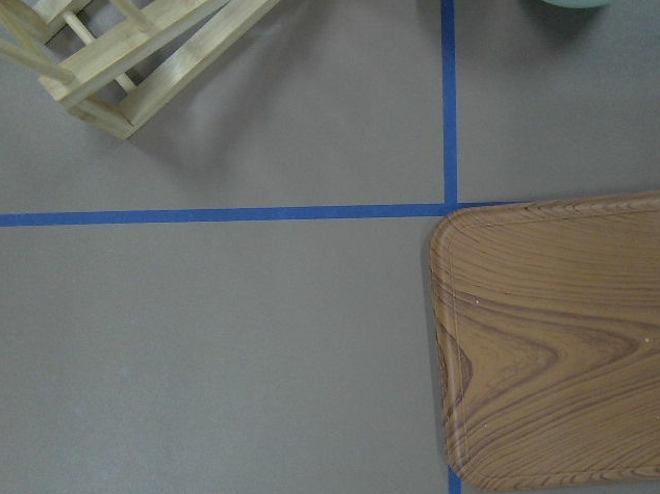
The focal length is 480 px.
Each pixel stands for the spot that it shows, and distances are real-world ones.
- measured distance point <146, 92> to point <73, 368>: 9.0 in
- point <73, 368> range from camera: 15.4 in
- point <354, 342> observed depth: 15.0 in
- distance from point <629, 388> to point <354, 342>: 8.1 in
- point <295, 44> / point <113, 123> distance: 5.9 in
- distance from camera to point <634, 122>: 14.5 in
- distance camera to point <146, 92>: 14.5 in
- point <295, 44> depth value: 14.9 in
